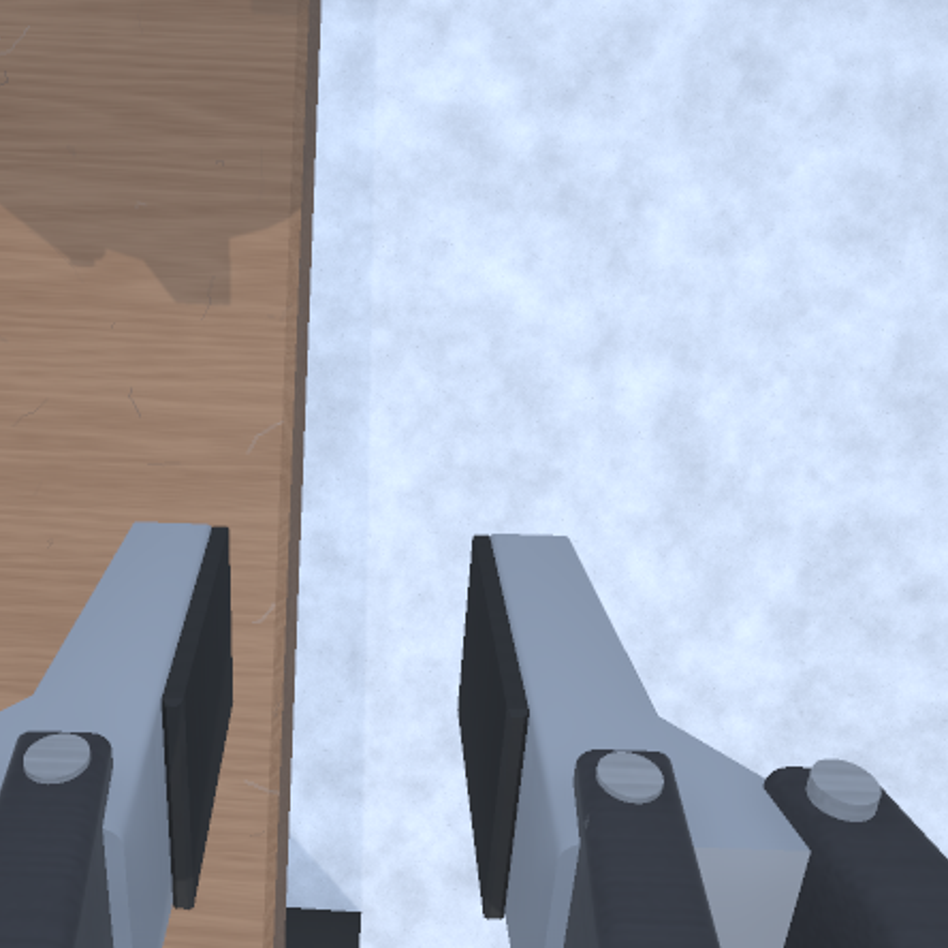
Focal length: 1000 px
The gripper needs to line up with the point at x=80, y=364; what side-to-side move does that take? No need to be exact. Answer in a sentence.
With respect to the gripper tips, the lateral displacement of the point at x=80, y=364 is 54 mm to the left.

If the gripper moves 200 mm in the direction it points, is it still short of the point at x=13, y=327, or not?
no

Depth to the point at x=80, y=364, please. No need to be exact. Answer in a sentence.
The camera sees the point at x=80, y=364 at a depth of 196 mm.

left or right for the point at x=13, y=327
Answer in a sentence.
To grasp the point at x=13, y=327, the jaws have to slide left.

